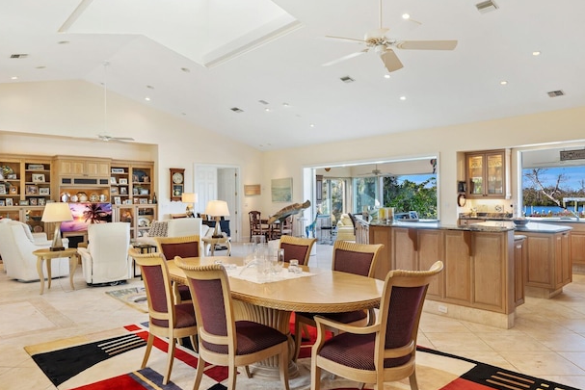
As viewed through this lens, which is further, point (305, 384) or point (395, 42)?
point (395, 42)

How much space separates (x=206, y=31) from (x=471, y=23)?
4.55 m

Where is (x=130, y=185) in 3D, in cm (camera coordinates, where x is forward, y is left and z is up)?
(1060, 434, 26)

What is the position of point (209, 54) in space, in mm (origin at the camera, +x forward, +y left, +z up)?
(7125, 1491, 2531)

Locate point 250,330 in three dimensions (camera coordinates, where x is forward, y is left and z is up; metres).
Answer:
(2.63, 0.28, -0.90)

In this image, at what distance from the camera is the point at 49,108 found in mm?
8923

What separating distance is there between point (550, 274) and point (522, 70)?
2.87 meters

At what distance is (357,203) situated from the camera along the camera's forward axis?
47.1ft

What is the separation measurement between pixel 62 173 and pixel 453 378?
30.7 feet

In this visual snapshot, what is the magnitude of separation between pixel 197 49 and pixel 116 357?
18.3 ft

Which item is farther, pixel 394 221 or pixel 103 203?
pixel 103 203

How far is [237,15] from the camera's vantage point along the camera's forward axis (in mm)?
6636

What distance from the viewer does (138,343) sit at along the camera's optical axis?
3.69 metres

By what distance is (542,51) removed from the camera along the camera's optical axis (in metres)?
5.11

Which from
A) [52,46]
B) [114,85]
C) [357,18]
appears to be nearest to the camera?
[357,18]

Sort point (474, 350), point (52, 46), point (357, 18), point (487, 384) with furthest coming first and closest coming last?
1. point (52, 46)
2. point (357, 18)
3. point (474, 350)
4. point (487, 384)

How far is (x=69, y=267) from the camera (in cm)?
664

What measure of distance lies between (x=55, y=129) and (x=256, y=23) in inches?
225

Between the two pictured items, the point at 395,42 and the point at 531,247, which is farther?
the point at 531,247

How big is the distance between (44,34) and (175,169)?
565 cm

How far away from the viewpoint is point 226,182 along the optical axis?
13.0 m

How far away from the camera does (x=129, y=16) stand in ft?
20.5

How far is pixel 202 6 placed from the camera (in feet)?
23.1
